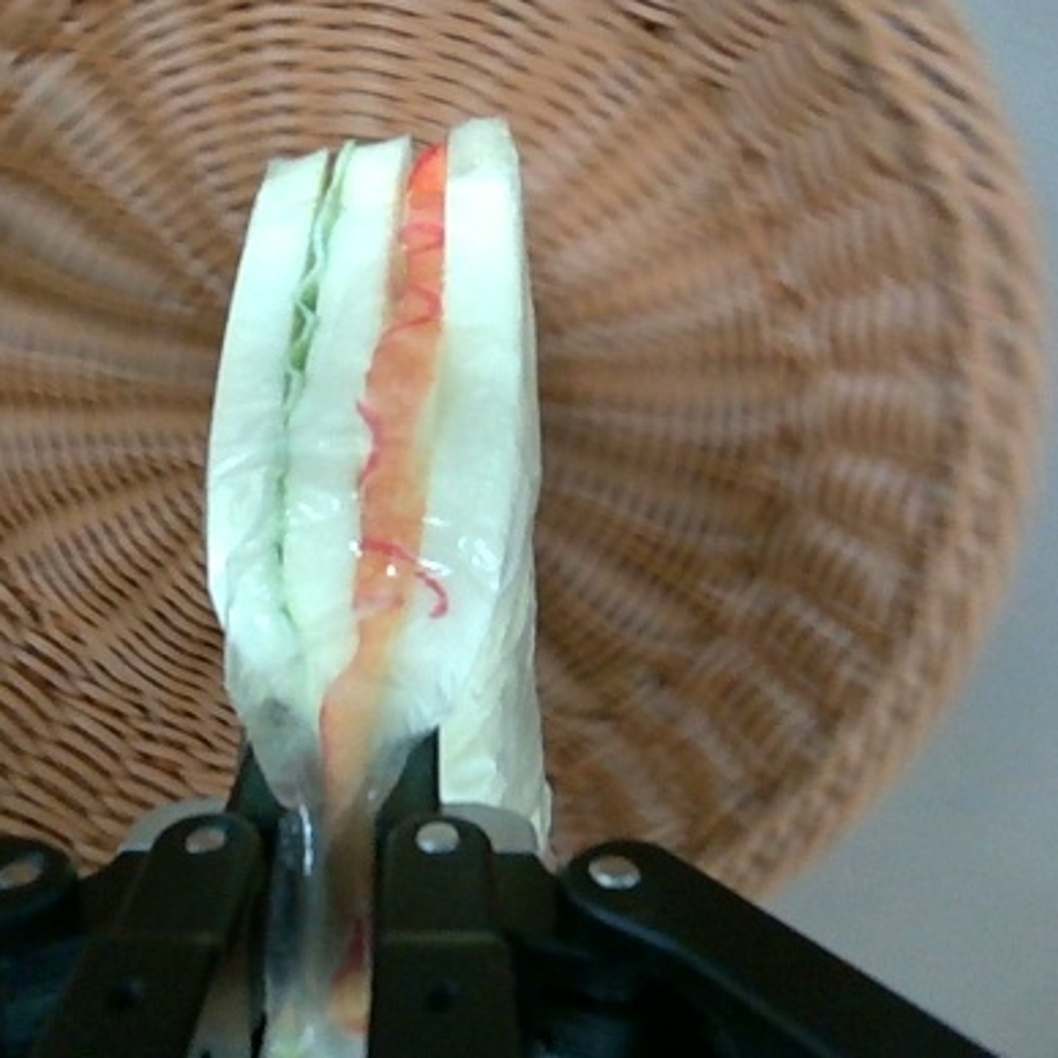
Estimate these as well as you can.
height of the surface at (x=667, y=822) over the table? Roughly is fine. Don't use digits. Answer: Four centimetres.
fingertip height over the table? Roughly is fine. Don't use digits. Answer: Twelve centimetres.
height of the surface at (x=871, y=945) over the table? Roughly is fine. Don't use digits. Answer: Zero centimetres.
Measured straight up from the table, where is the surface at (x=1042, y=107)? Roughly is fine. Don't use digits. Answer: Zero centimetres.
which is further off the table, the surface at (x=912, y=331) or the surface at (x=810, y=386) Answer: The surface at (x=912, y=331).
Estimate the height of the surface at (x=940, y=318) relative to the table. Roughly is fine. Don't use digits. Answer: Five centimetres.
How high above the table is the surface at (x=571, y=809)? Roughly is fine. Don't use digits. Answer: Three centimetres.
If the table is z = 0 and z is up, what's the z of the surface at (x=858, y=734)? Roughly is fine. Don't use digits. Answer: Six centimetres.
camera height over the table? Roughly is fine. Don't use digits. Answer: Twenty-seven centimetres.
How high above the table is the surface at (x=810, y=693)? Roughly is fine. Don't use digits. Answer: Four centimetres.
